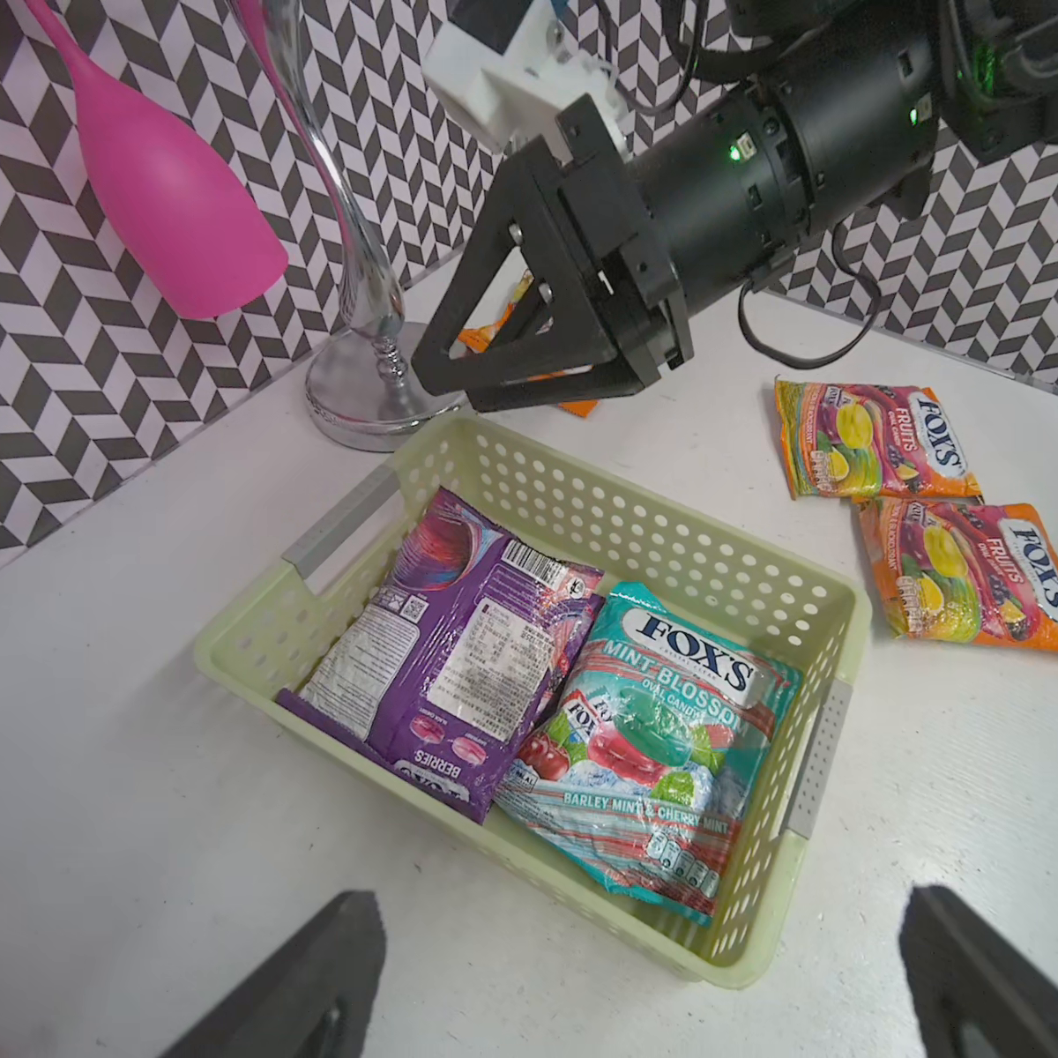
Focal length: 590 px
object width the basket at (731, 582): 11.7 inches
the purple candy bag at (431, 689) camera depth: 12.9 inches
